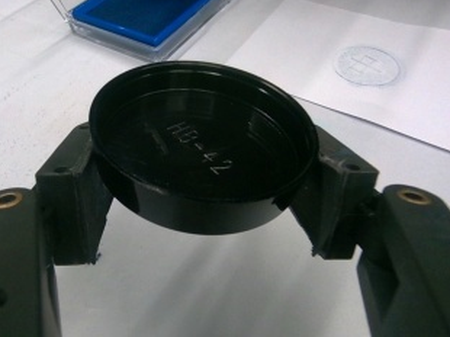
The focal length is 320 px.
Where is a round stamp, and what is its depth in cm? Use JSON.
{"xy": [367, 66], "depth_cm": 19.6}
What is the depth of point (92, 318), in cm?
12.3
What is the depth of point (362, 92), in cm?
18.3
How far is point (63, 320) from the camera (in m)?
0.123
